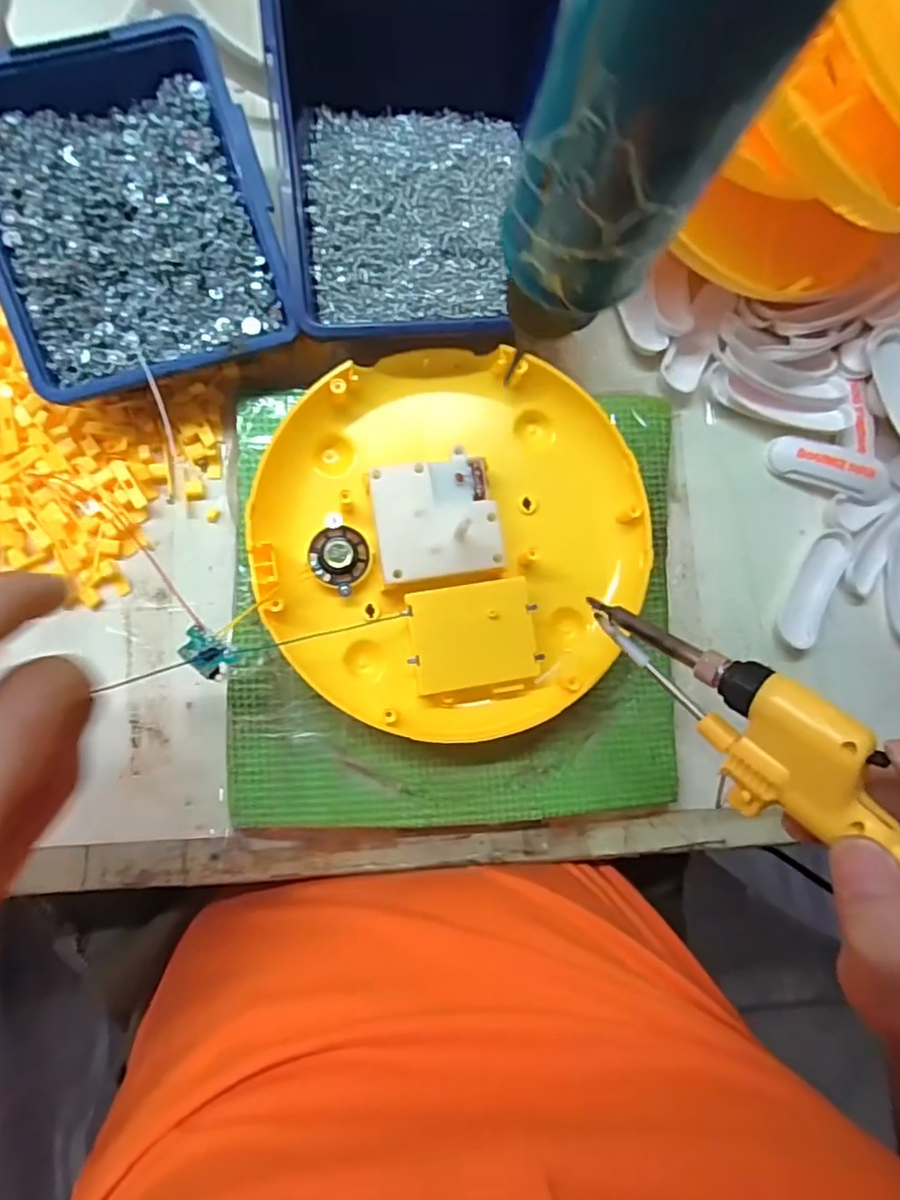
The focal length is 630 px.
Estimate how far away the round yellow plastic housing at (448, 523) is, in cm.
29.8
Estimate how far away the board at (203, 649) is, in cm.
25.9
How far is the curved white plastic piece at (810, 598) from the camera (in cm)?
35.0
